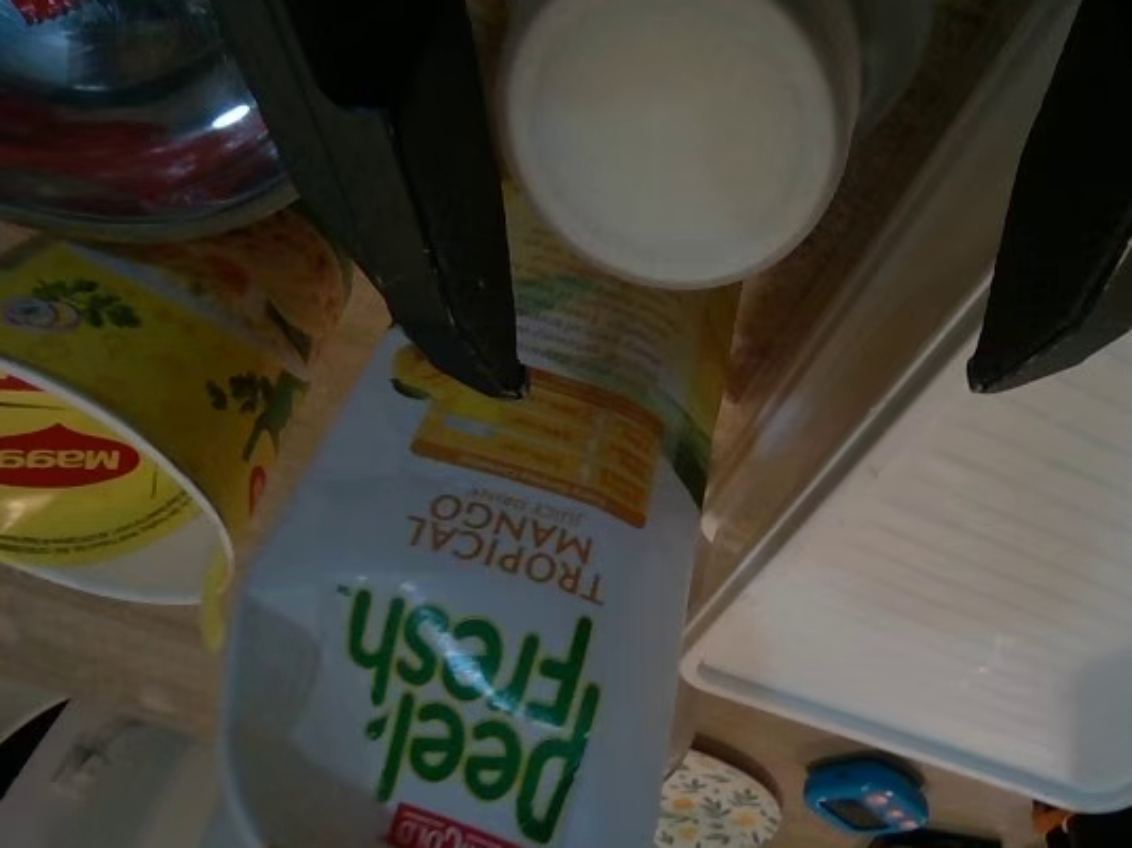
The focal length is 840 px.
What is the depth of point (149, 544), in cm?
22.8
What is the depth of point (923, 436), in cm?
16.0
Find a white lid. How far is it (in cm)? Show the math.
Pixel: (682, 121)
Opposite edges: (504, 74), (840, 170)
Size in the image = √((840 - 504)² + (170 - 74)²) = 349 px
Real size ≈ 3.8 cm
Depth = focal length × real size / size in the image = 840 × 3.8 / 349 = 9.1 cm
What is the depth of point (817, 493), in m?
0.178
